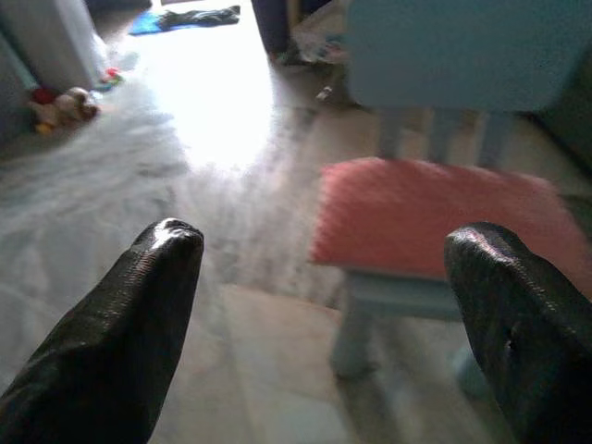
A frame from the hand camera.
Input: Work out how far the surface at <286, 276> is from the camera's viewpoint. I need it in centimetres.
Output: I'd say 94.4 cm.
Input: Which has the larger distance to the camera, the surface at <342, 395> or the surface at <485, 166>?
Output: The surface at <342, 395> is further away.
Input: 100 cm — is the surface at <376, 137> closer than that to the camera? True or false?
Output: true
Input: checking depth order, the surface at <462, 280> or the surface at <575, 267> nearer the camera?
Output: Going with the surface at <462, 280>.
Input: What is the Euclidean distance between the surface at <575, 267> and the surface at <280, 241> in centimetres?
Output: Approximately 65.5 cm.
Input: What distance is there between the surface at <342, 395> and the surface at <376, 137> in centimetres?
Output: About 51.0 cm, straight-line.
